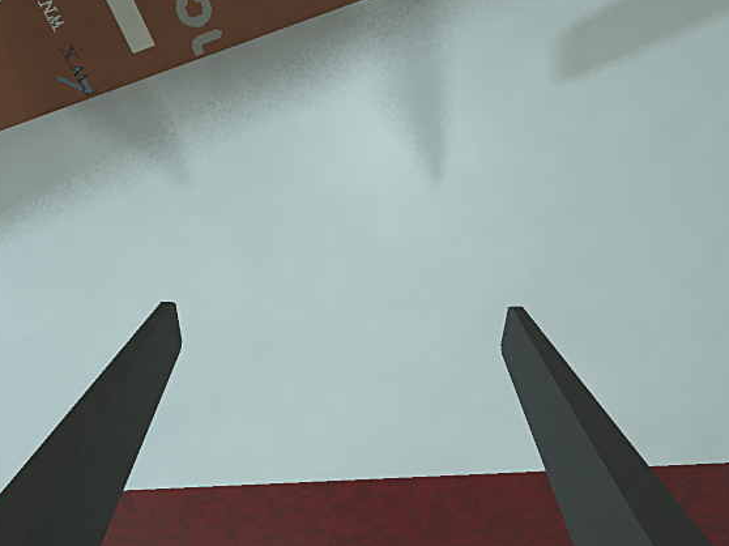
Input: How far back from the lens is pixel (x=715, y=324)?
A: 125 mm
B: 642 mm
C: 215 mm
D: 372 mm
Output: C
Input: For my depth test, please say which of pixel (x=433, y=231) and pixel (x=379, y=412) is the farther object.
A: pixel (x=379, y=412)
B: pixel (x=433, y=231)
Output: A
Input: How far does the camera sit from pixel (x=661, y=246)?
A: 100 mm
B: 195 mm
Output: B
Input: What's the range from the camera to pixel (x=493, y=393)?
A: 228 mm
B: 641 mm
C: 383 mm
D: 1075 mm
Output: A
